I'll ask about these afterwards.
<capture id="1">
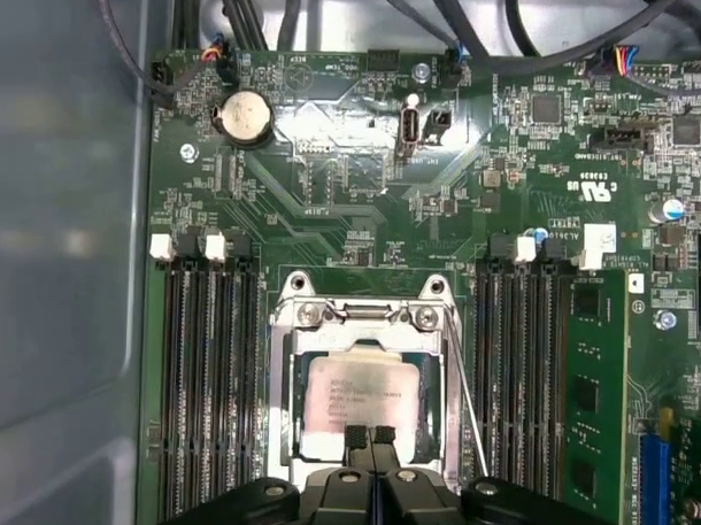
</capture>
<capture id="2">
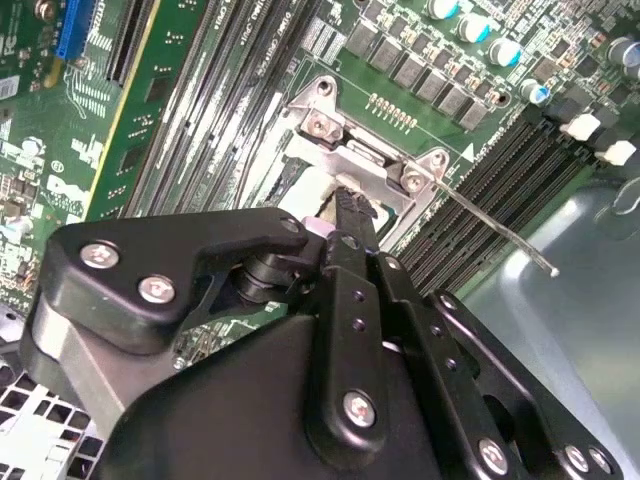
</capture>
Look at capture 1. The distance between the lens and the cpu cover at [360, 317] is 17.8 cm.
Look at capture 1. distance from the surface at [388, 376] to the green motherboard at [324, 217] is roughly 6.8 cm
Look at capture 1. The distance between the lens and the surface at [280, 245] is 18.4 cm.
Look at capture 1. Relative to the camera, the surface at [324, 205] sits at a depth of 18.5 cm.
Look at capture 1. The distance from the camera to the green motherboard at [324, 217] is 18.5 cm.
